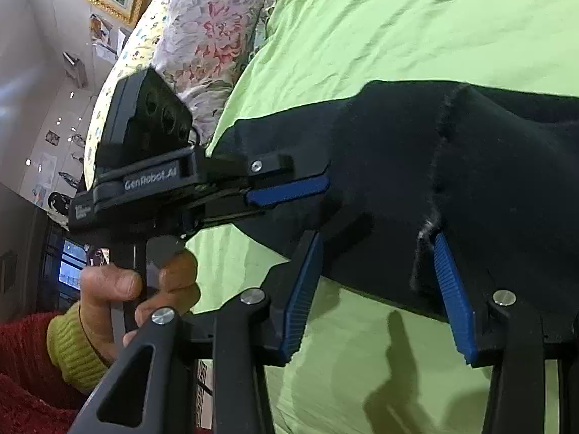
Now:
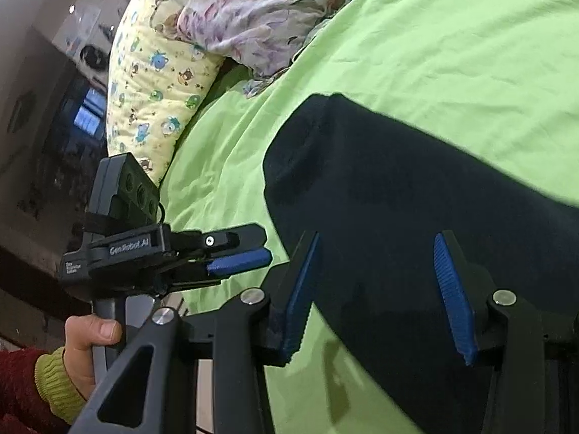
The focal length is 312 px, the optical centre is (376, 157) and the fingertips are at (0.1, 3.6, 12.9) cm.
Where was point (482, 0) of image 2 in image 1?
[313, 32]
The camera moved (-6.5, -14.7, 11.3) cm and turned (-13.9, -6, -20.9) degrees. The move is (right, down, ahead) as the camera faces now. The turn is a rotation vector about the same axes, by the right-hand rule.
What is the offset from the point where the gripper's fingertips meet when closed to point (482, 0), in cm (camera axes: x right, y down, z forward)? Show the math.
Same point in image 1: (313, 32)
Lens distortion: large, but it mostly cancels out here
With the camera's turn undone = (313, 32) rotated by (13.9, 6, 20.9) degrees = (409, -75)
Parallax in y = -75 - 0 = -75 px
Pixels from centre = -75 - 157 = -232 px
Depth = (focal length * move down - pixels from centre * move ahead) / parallax = (312 * (-14.7) - (-232) * 11.3) / (-75) = (-4586.4 - (-2621.6)) / (-75) = -1964.8 / (-75) = 26.2 cm
Right of the camera ≈ 10.4 cm
Down from the camera ≈ -15.2 cm
Offset = (right, down, depth) - fingertips = (10.4, -15.2, 26.2) - (0.1, 3.6, 12.9) = (10.3, -18.8, 13.3) cm
Between the fingers? no
